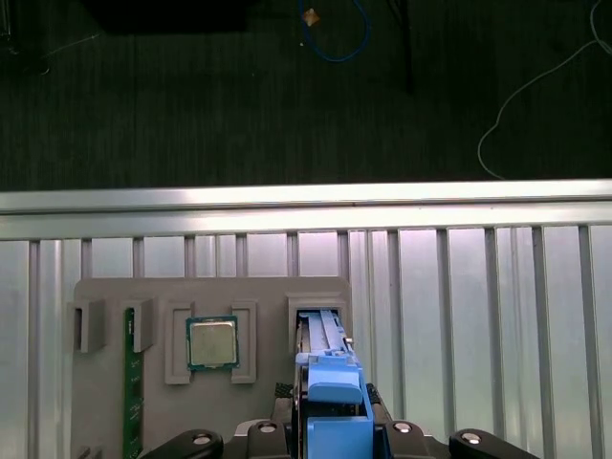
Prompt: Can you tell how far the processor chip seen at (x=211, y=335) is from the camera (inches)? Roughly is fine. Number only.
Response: 11

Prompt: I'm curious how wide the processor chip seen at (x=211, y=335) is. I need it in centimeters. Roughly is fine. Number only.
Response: 4

